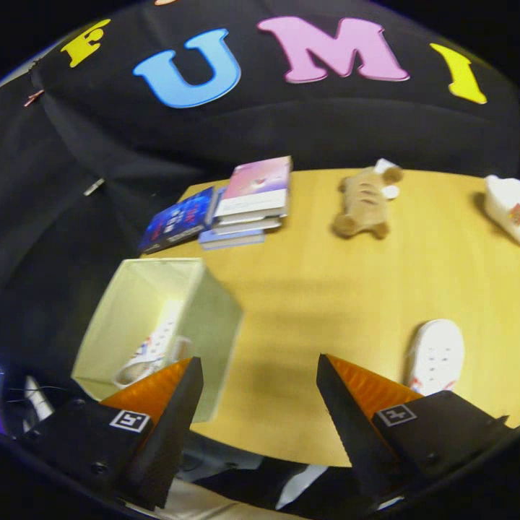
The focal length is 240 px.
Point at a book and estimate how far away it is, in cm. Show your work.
Location: (212, 240)
Edge pixels: (198, 239), (263, 239)
Size in the image = 263 - 198 = 65 px
Physical size: about 16.2 cm
Distance from the camera = focal length * physical size / size in the image = 240 * 16.2 / 65 = 59.8 cm
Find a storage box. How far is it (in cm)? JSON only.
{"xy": [154, 282], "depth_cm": 44.6}
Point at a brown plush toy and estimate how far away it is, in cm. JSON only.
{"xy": [363, 217], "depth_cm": 42.2}
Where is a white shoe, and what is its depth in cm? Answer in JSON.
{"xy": [437, 349], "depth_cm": 24.6}
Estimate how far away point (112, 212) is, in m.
0.93
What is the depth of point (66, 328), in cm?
70.6
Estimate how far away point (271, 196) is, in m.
0.49
